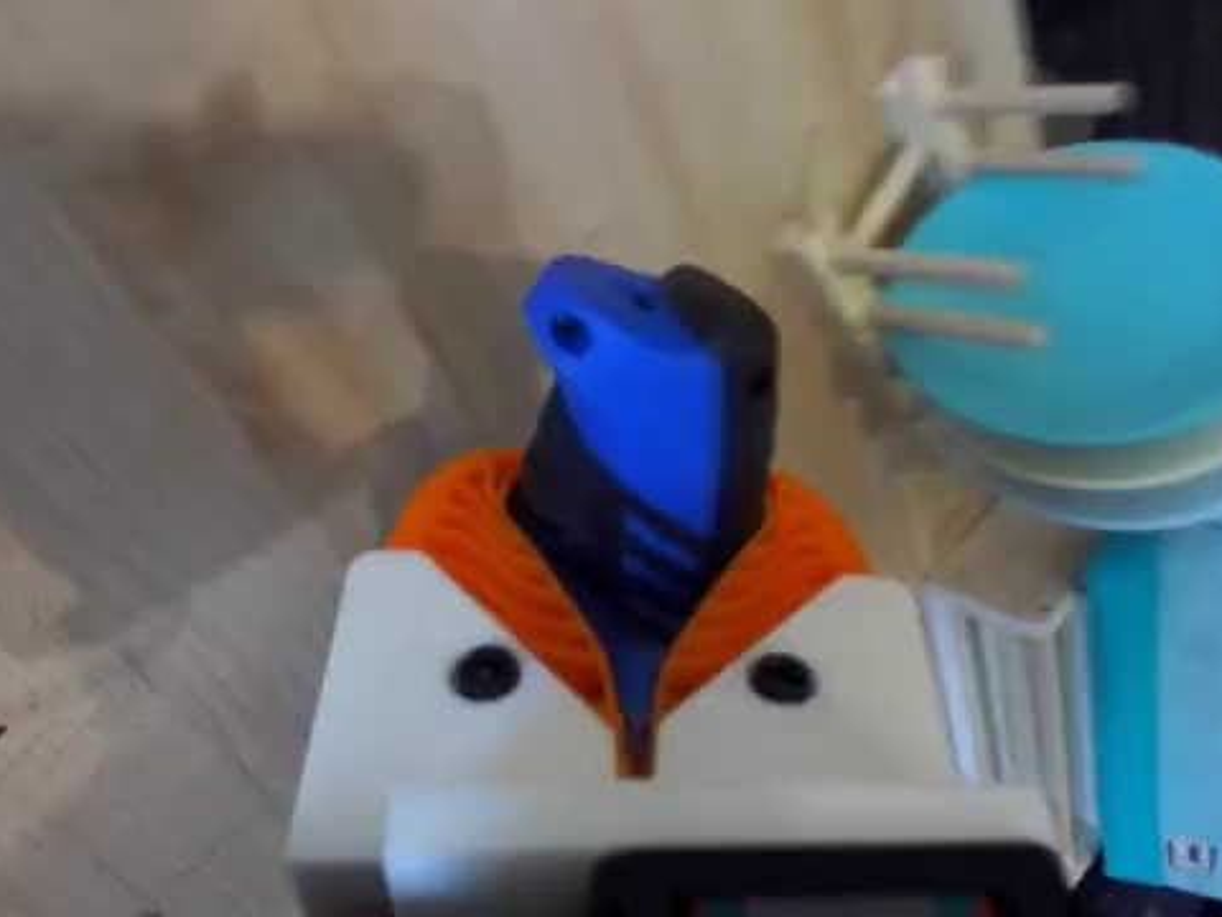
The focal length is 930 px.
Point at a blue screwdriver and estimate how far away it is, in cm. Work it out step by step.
Pixel: (645, 459)
Opposite edges: (509, 507), (760, 527)
Apparent size = sqrt((760 - 509)**2 + (527 - 507)**2) = 252 px
Real size ~ 4.8 cm
Distance = focal length * real size / apparent size = 930 * 4.8 / 252 = 17.7 cm
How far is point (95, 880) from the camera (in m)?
0.20
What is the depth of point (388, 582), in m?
0.15
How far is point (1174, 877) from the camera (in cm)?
41.5
